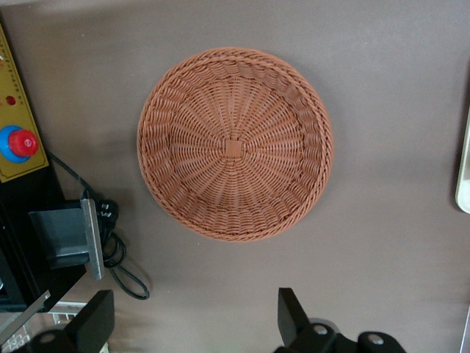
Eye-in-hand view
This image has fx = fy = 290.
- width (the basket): 11 inches
